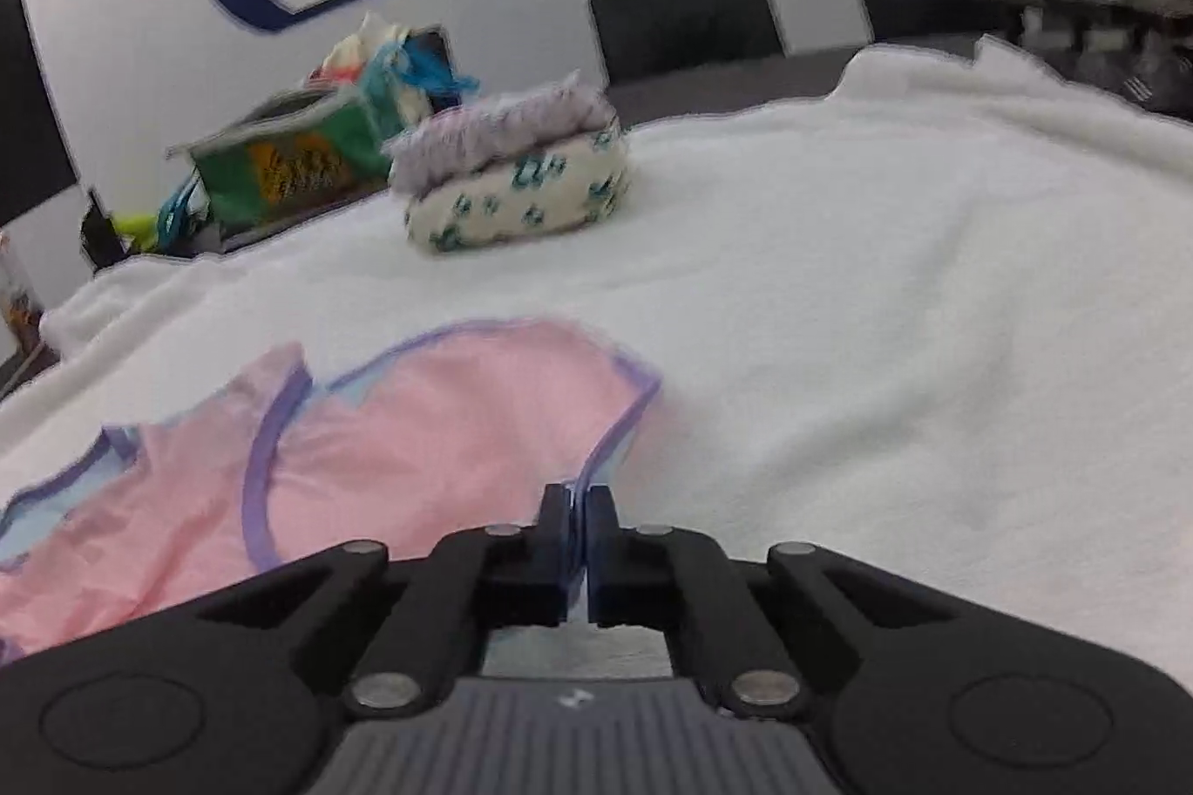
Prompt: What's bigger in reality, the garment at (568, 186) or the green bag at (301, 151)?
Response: green bag

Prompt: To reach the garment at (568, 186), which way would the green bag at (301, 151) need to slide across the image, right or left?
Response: right

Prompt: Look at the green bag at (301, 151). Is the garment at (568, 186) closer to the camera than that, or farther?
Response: closer

